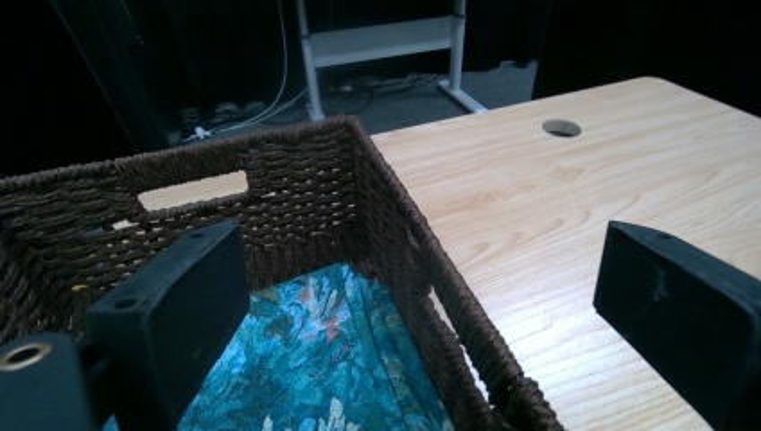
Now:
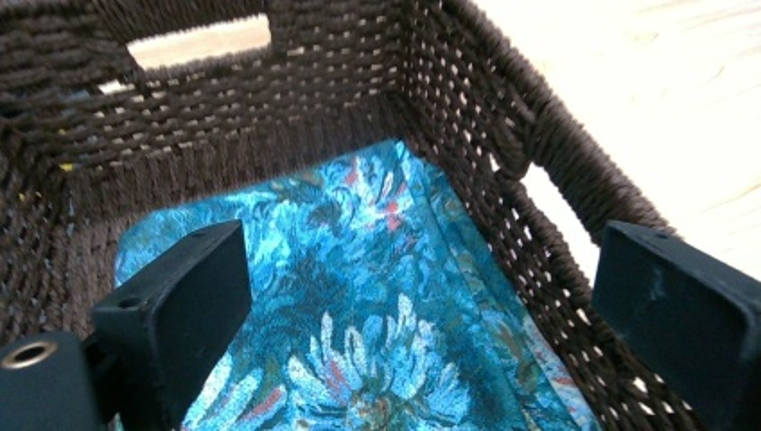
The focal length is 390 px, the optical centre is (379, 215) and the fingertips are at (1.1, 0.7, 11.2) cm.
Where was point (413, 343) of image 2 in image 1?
out of view
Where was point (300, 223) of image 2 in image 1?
[257, 334]
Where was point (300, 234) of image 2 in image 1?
[256, 344]
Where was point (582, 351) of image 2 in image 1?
out of view
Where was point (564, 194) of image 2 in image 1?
[443, 306]
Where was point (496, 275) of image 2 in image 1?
[423, 381]
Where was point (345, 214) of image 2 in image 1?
[296, 326]
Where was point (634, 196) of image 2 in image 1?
[472, 306]
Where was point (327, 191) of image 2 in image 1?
[283, 306]
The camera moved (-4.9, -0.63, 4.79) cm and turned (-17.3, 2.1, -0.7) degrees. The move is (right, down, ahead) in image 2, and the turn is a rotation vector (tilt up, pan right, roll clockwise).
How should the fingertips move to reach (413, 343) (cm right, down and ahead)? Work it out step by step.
Same point in image 1: out of view, so can't triangulate
Estimated depth ~ 19.5 cm
Right of the camera = (x - centre x) * depth / focal length = (413 - 379) * 19.5 / 390 = 1.7 cm
Down from the camera = (y - centre y) * depth / focal length = (343 - 215) * 19.5 / 390 = 6.4 cm
Offset = (right, down, depth) - fingertips = (1.7, 6.4, 19.5) - (1.1, 0.7, 11.2) = (0.6, 5.7, 8.3) cm
Between the fingers? no
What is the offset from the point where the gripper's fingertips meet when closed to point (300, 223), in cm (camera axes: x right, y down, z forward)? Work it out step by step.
Same point in image 1: (257, 334)
Lens distortion: small
Without the rotation = (257, 334) rotated by (17.3, -2.1, 0.7) degrees = (246, 212)
Disparity in x = 246 - 300 = -54 px
Pixels from centre = 246 - 379 = -133 px
Depth = (focal length * move right - pixels from centre * move ahead) / disparity = (390 * (-4.9) - (-133) * 4.79) / (-54) = (-1911 - (-637.07)) / (-54) = -1273.93 / (-54) = 23.6 cm
Right of the camera = (x - centre x) * depth / focal length = (300 - 379) * 23.6 / 390 = -4.8 cm
Down from the camera = (y - centre y) * depth / focal length = (223 - 215) * 23.6 / 390 = 0.5 cm
Offset = (right, down, depth) - fingertips = (-4.8, 0.5, 23.6) - (1.1, 0.7, 11.2) = (-5.9, -0.2, 12.4) cm
Between the fingers? no
